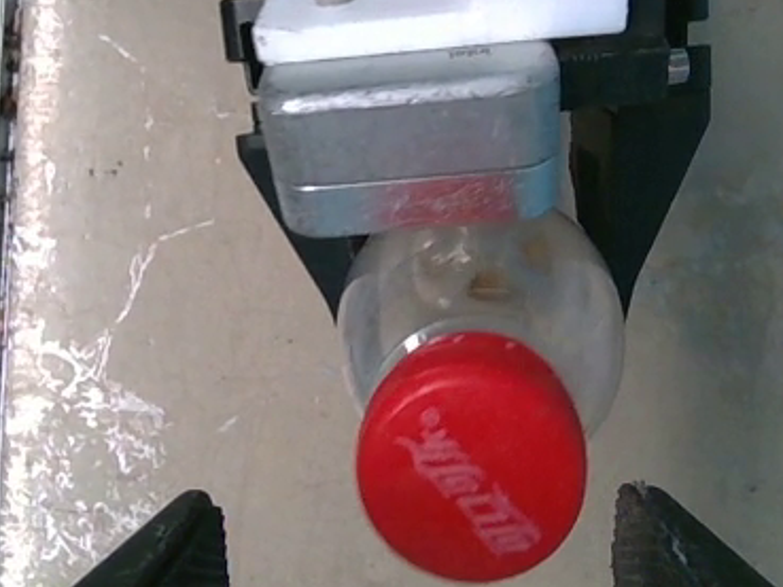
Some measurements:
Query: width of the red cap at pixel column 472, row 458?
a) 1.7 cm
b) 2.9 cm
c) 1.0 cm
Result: b
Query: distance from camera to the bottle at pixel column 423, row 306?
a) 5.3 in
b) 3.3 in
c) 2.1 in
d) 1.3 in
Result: a
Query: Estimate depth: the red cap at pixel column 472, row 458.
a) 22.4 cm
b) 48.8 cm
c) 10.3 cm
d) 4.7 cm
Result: c
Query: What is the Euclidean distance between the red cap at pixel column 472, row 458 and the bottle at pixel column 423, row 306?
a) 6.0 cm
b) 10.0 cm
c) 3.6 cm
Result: c
